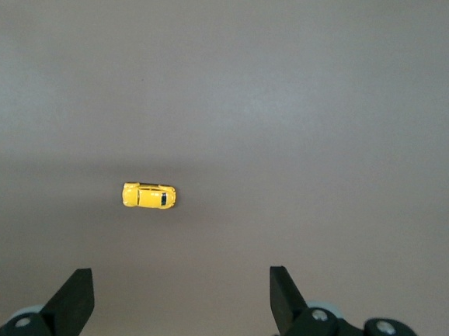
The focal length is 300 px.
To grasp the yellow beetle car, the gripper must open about 4.5 cm.
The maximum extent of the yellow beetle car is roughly 10.1 cm.
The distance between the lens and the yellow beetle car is 57.2 cm.
